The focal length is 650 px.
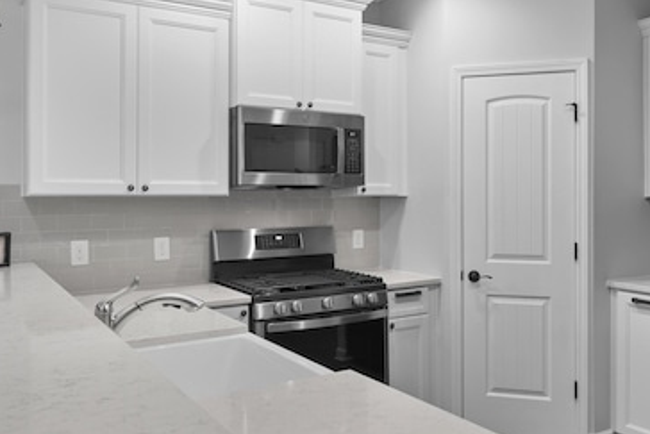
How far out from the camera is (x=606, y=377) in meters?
3.38

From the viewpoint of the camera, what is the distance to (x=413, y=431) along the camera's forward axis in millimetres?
1197

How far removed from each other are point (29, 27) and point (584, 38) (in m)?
2.68

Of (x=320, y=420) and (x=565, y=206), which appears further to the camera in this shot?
(x=565, y=206)

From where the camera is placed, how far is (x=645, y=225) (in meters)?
3.52

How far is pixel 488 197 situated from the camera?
353 cm

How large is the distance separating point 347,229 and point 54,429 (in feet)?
10.7

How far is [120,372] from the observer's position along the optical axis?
103 cm

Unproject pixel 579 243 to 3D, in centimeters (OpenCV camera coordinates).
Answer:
(134, 14, 333)

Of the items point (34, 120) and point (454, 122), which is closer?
point (34, 120)

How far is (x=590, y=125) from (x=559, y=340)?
45.0 inches

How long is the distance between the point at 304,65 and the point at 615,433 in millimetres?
2546

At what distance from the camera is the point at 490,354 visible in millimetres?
3562

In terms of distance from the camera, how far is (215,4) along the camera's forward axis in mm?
3241

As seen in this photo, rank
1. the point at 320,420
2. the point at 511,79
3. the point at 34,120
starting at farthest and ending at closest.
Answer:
1. the point at 511,79
2. the point at 34,120
3. the point at 320,420

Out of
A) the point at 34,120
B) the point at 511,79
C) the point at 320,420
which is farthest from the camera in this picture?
the point at 511,79

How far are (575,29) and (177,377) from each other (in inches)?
103

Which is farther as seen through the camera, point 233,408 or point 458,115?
point 458,115

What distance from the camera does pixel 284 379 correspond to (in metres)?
1.97

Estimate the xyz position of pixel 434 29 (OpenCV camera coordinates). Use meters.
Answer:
(0.63, -1.07, 3.65)

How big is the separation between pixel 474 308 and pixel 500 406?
0.55 meters

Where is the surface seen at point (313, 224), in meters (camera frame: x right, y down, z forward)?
(-0.06, 0.04, 3.88)

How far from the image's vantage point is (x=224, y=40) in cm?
329
